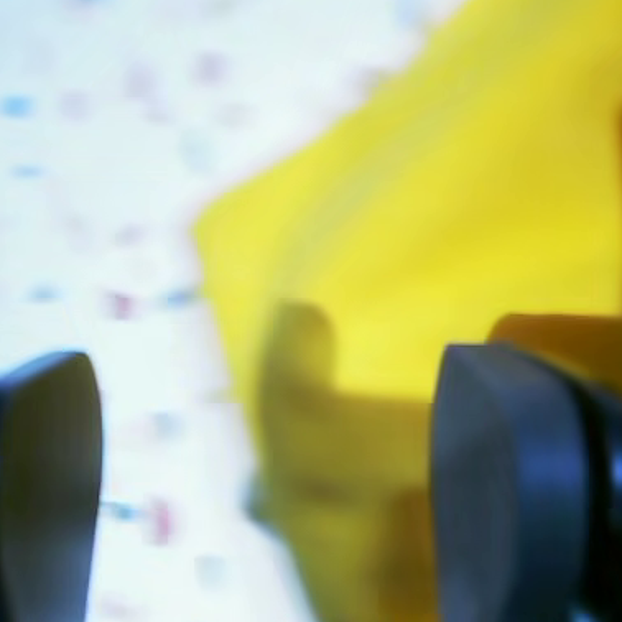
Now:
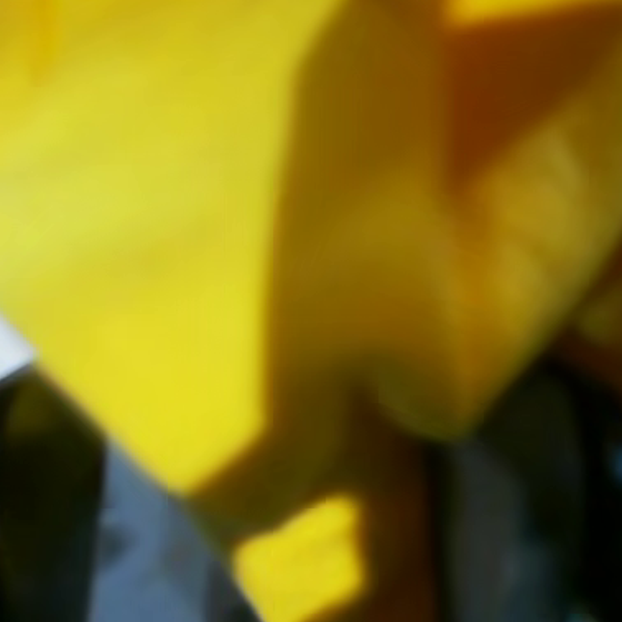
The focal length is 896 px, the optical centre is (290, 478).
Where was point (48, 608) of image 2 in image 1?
on the gripper
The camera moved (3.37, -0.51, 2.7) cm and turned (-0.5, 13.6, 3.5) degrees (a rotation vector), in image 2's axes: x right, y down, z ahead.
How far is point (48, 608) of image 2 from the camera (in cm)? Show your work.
Match in image 1: it moves with the camera, so can't triangulate
Estimated depth ≈ 9.7 cm
